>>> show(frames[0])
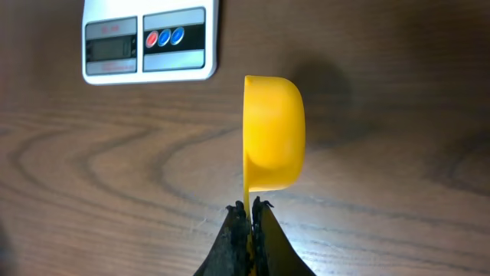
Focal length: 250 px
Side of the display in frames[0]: left.
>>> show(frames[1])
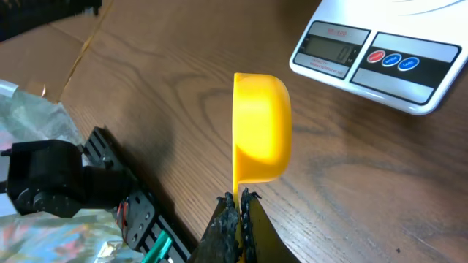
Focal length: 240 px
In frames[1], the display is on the right.
